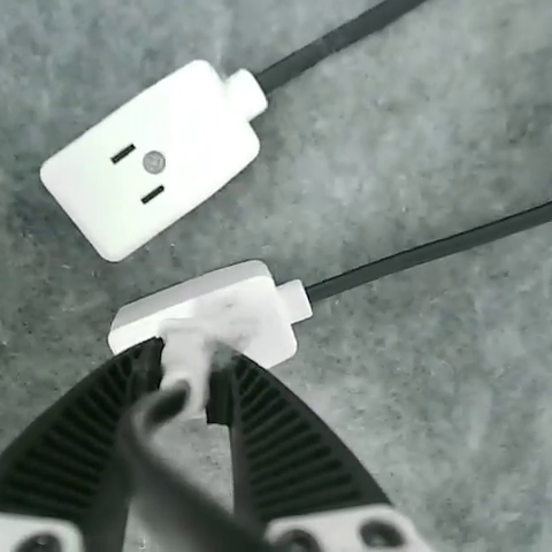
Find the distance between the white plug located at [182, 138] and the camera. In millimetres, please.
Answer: about 127 millimetres
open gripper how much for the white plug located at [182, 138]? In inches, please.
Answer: about 1.1 inches
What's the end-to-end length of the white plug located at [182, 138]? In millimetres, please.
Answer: about 57 millimetres
